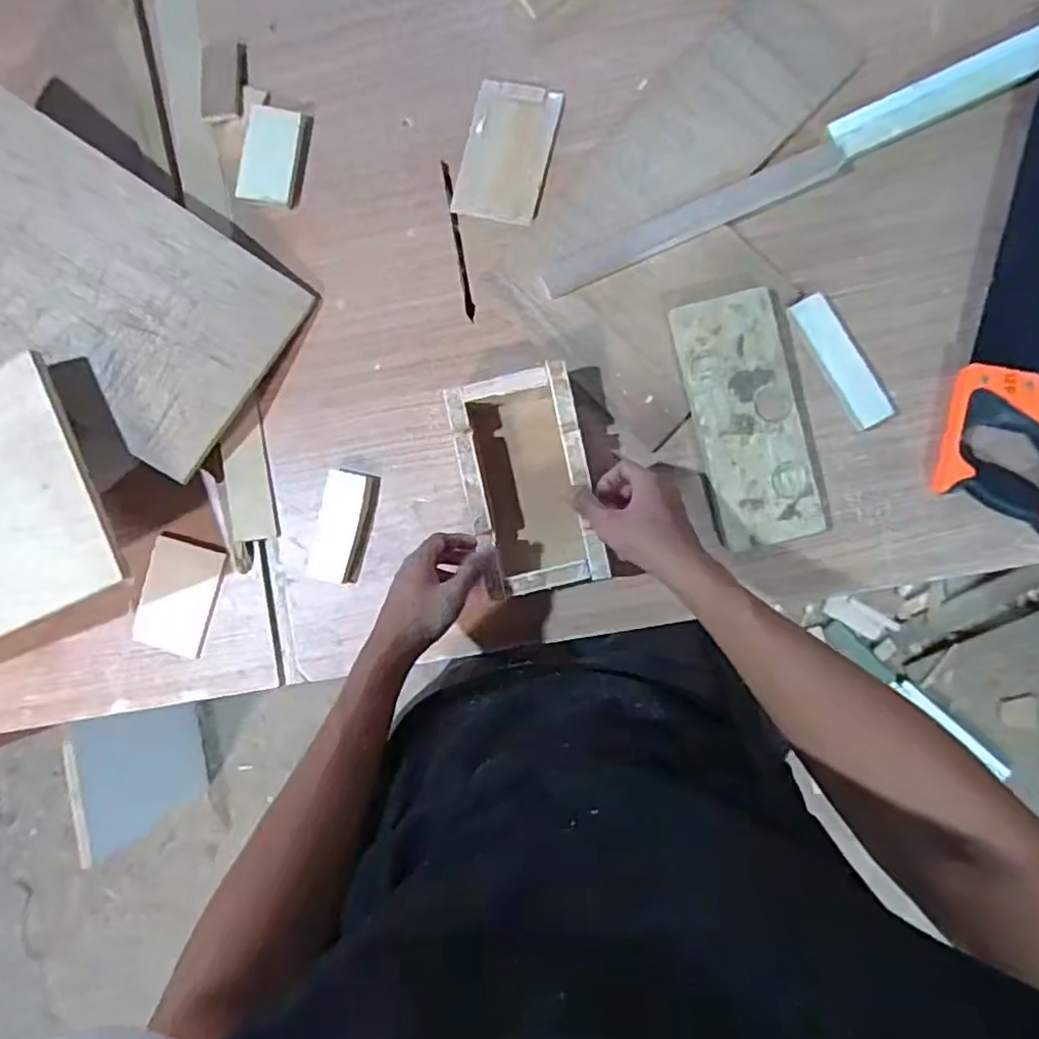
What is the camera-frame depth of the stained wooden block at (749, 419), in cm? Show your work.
Opposite edges: (719, 297), (776, 545)
Physical size across the view ≈ 24.1 cm
Size in the image = √((776 - 719)² + (545 - 297)²) = 254 px
Focal length ≈ 640 px
Distance = focal length · physical size / size in the image = 640 · 24.1 / 254 = 60.7 cm
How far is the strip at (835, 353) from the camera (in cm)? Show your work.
Opposite edges: (803, 297), (881, 424)
Physical size across the view ≈ 14.1 cm
Size in the image = √((881 - 803)² + (424 - 297)²) = 149 px
Distance = focal length · physical size / size in the image = 640 · 14.1 / 149 = 60.6 cm
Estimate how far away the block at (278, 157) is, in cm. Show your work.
Opposite edges: (282, 108), (265, 204)
Physical size across the view ≈ 10.3 cm
Size in the image = √((282 - 265)² + (204 - 108)²) = 97 px
Distance = focal length · physical size / size in the image = 640 · 10.3 / 97 = 68.0 cm
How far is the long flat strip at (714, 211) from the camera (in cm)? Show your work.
Opposite edges: (544, 287), (844, 155)
Physical size across the view ≈ 32.2 cm
Size in the image = √((844 - 544)² + (287 - 155)²) = 328 px
Distance = focal length · physical size / size in the image = 640 · 32.2 / 328 = 62.8 cm
